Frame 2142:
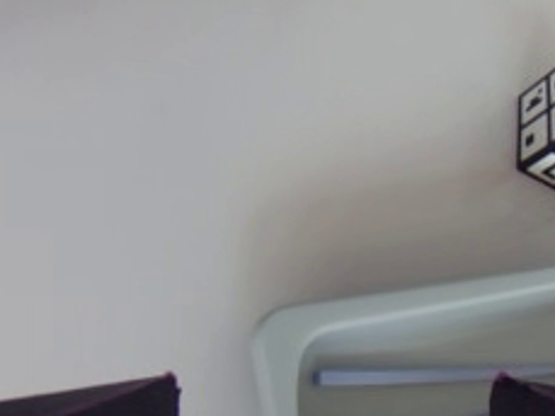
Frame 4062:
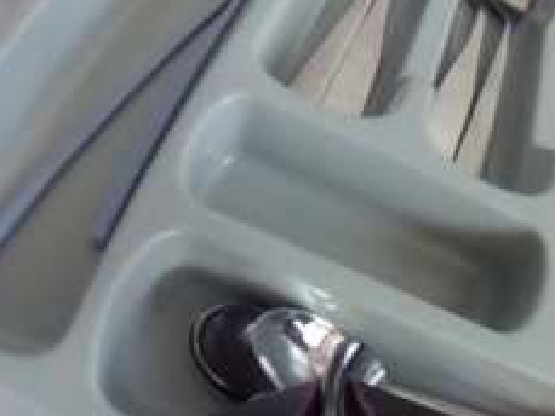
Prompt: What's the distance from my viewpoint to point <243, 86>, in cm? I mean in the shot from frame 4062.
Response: 18.2

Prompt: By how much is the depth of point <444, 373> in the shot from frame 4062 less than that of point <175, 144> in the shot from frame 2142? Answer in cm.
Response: 6.8

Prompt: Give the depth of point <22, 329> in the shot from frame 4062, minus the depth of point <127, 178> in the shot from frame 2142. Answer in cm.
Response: -5.3

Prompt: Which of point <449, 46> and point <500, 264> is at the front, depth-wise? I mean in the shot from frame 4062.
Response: point <500, 264>

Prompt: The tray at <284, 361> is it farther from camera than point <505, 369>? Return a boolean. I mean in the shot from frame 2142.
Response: False

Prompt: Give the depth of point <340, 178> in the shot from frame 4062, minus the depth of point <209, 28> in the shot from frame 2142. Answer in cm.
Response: -8.0

